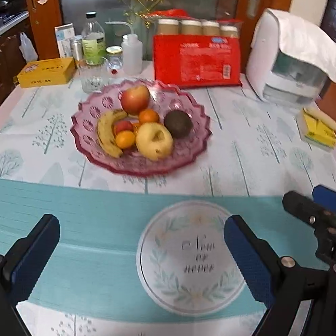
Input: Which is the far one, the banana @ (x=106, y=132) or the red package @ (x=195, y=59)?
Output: The red package
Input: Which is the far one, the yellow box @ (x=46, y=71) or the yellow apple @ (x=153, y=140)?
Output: The yellow box
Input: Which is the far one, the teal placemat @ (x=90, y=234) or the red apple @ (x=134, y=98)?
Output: The red apple
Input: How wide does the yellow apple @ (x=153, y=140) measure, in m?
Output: 0.068 meters
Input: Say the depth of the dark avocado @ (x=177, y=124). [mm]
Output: 394 millimeters
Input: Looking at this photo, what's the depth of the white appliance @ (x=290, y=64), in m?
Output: 0.446 meters
